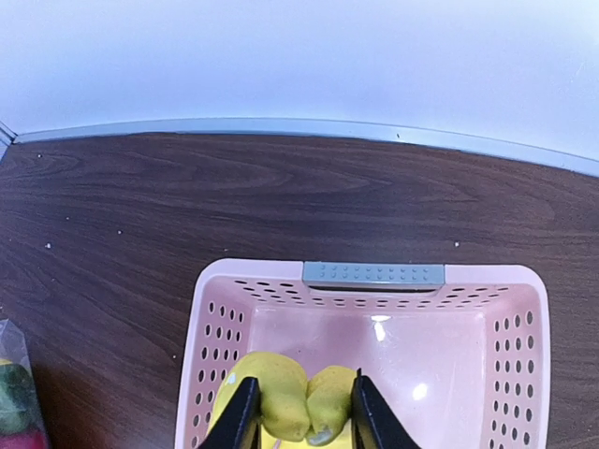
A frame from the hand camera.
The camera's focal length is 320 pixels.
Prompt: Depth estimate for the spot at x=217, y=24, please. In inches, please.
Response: 9.5 inches

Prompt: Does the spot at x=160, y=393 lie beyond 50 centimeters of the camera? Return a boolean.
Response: false

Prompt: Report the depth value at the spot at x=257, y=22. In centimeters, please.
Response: 23.5 centimeters

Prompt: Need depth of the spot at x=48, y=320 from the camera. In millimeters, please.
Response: 282 millimeters

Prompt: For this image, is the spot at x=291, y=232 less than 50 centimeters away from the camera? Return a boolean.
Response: true

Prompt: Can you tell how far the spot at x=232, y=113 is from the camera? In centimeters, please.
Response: 35.6 centimeters

